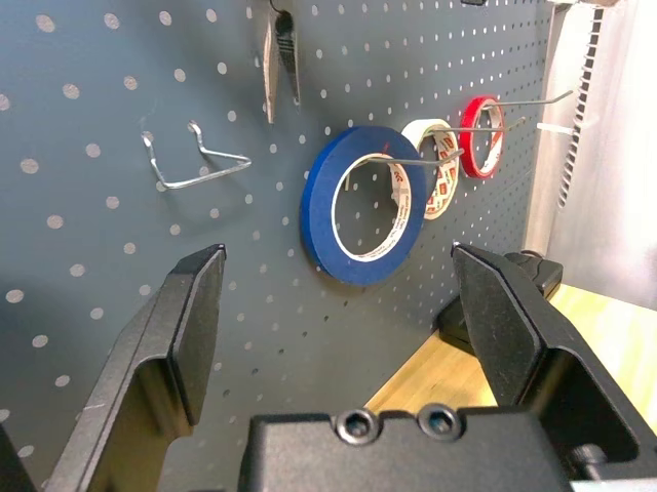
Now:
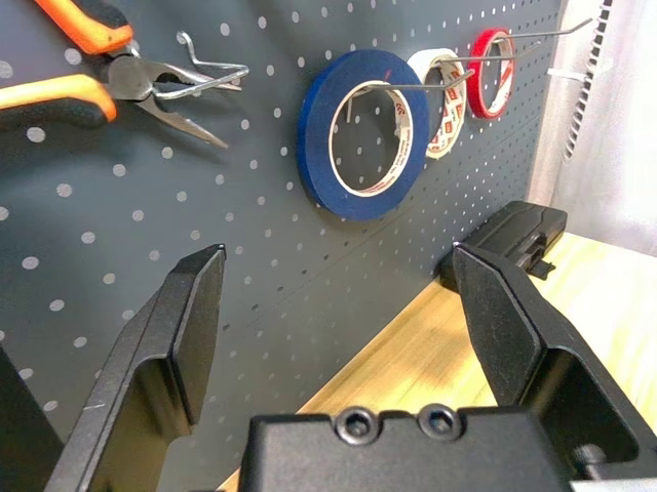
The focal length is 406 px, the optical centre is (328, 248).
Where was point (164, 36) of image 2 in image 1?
[177, 125]
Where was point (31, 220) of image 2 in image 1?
[44, 301]
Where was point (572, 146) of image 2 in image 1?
[565, 195]
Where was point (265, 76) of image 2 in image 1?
[268, 154]
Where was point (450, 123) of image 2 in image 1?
[444, 185]
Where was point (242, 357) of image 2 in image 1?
[242, 422]
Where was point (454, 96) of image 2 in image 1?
[447, 160]
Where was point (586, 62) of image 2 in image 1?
[573, 117]
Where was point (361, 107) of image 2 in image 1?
[359, 175]
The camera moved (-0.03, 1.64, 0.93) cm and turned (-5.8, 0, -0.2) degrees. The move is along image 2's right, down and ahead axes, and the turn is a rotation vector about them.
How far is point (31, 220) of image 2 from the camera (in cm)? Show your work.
Same point in image 1: (44, 301)
Lens distortion: small
Without the rotation = (44, 301) rotated by (5.8, 0, 0.2) degrees = (46, 259)
Parallax in y = 259 - 220 = 39 px
Pixels from centre = 259 - 248 = 11 px
Depth = (focal length * move down - pixels from centre * move ahead) / parallax = (406 * 1.64 - 11 * 0.93) / 39 = (665.84 - 10.23) / 39 = 655.61 / 39 = 16.8 cm
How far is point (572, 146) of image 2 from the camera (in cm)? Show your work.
Same point in image 1: (565, 195)
Lens distortion: small
Without the rotation = (565, 195) rotated by (5.8, 0, 0.2) degrees = (570, 153)
Parallax in y = 153 - 146 = 7 px, too small to triangulate
Depth by eye ~ 84.6 cm
